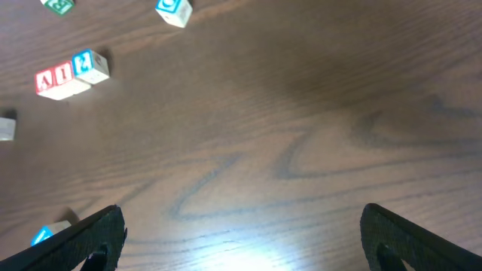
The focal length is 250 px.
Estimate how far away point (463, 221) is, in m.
0.229
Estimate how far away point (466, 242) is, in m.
0.227
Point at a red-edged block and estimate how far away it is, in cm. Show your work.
Location: (57, 83)
Edge pixels: (54, 66), (66, 97)
Apparent size = √((66 − 54)² + (97 − 66)²) = 33 px
Physical size ≈ 4.3 cm
Distance = focal length × physical size / apparent size = 250 × 4.3 / 33 = 32.6 cm
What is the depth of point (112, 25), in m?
0.350
